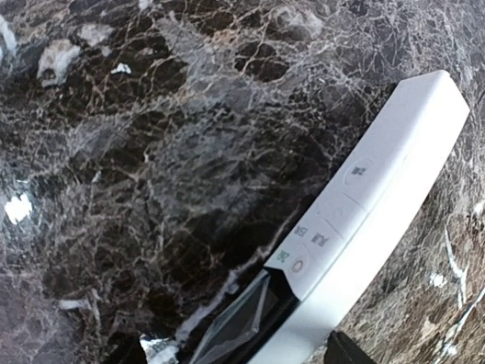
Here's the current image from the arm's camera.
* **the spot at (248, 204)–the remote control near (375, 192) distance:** 4 cm
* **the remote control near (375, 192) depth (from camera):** 9 cm
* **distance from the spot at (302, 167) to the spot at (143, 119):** 6 cm
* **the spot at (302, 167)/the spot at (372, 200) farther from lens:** The spot at (302, 167)
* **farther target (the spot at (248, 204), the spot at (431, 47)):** The spot at (431, 47)
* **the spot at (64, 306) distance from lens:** 9 cm
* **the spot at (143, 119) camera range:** 10 cm
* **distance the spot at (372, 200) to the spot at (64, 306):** 11 cm
